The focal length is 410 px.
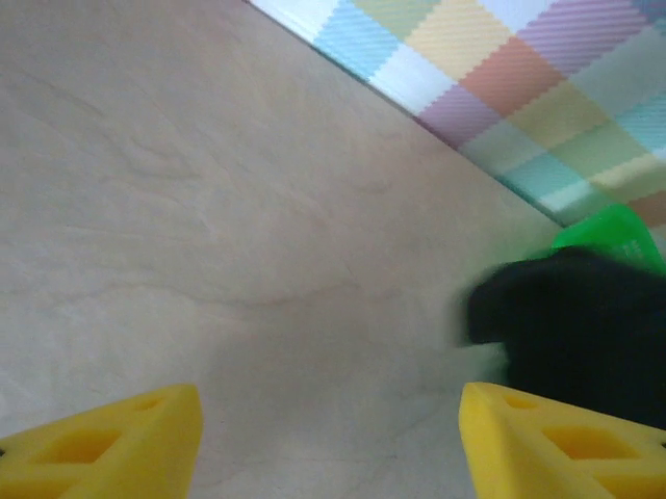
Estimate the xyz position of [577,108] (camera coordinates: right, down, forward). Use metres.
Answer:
(0.313, -0.179, 0.507)

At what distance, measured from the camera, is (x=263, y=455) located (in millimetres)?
362

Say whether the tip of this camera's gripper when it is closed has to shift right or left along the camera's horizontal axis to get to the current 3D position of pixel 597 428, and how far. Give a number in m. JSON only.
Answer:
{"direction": "right", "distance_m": 0.046}

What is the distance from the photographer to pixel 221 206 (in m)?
0.404

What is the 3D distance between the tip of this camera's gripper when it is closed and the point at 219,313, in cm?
30.1

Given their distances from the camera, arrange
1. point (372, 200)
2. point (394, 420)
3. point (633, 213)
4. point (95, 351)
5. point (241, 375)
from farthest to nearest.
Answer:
1. point (633, 213)
2. point (372, 200)
3. point (394, 420)
4. point (241, 375)
5. point (95, 351)

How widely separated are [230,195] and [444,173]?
1.037 ft

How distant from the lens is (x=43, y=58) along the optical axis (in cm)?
36.0

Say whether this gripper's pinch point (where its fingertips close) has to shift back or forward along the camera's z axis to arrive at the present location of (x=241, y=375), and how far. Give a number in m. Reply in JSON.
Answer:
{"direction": "forward", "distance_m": 0.279}

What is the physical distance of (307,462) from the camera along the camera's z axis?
1.243 ft

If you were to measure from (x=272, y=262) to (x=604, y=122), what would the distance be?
455 millimetres

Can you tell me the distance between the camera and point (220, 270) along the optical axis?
0.387 metres

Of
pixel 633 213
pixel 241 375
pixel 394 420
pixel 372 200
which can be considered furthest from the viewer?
pixel 633 213

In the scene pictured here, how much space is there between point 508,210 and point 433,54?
0.267 m

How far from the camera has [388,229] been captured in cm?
50.0

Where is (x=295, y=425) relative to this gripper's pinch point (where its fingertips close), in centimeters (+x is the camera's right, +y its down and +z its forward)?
(-3.1, 12.9, 29.0)

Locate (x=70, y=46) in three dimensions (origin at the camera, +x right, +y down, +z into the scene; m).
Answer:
(-0.237, -0.189, 0.374)

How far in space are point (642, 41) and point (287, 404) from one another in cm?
51.5

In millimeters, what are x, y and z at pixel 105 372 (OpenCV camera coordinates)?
(-176, 97, 321)

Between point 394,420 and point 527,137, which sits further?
point 527,137

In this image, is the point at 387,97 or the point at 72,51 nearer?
the point at 72,51

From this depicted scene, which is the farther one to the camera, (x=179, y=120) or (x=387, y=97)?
(x=387, y=97)

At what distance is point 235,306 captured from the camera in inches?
15.16

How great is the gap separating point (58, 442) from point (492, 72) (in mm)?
550

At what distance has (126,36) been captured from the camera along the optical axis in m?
0.402

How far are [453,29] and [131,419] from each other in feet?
1.671

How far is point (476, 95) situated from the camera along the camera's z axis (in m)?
0.526
